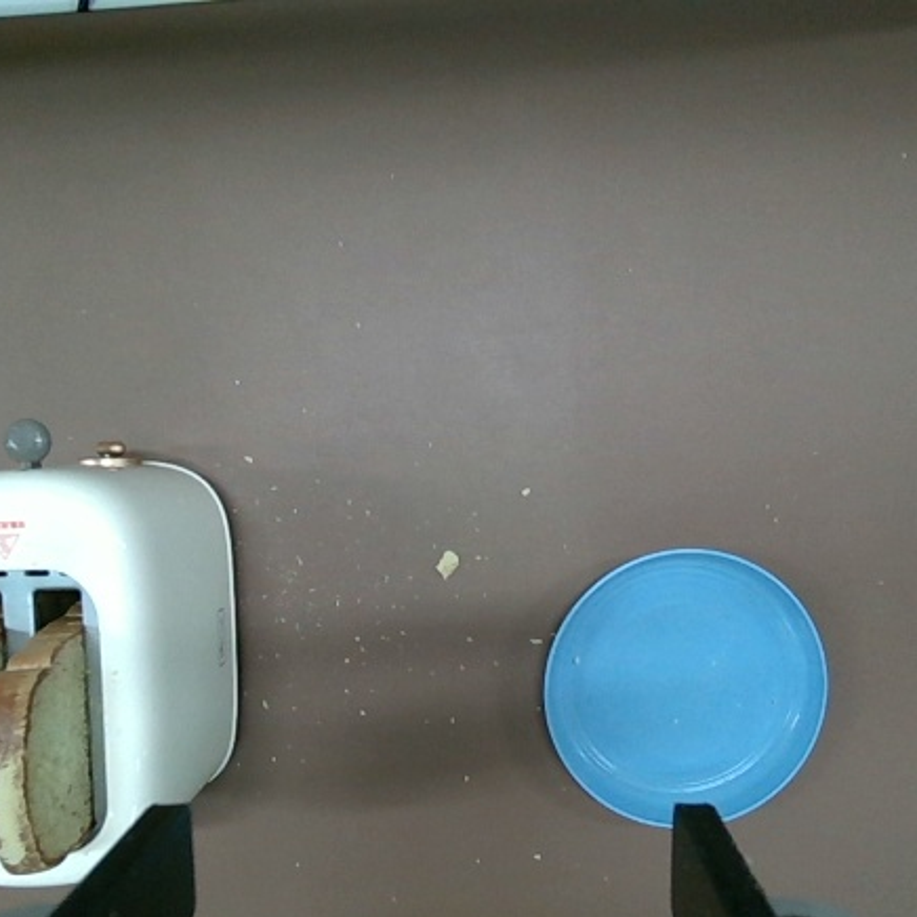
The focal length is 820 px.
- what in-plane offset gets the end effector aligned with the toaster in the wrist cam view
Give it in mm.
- 179 millimeters left, then 28 millimeters up.
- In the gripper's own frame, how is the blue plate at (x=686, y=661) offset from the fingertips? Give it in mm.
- 152 millimeters right, then 79 millimeters down, then 410 millimeters forward.
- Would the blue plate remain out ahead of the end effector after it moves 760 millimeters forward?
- No.
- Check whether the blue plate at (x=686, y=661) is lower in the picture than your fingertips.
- No.
